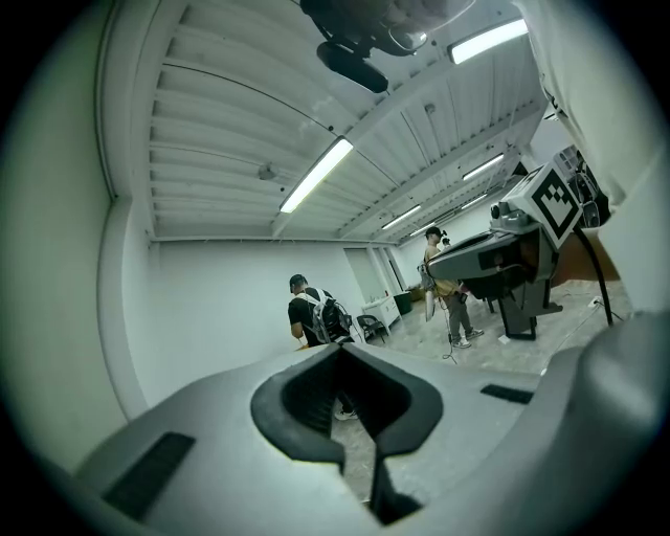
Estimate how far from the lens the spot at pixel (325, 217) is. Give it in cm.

340.1 cm from the camera.

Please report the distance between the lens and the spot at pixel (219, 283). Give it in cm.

The spot at pixel (219, 283) sits about 210.1 cm away.

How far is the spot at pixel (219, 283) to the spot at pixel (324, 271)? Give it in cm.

About 226.6 cm apart.

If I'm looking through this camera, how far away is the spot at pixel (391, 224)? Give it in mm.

Estimated at 4309 mm.

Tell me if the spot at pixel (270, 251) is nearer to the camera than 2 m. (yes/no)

no

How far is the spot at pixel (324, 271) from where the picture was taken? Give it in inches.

About 149.8 in.

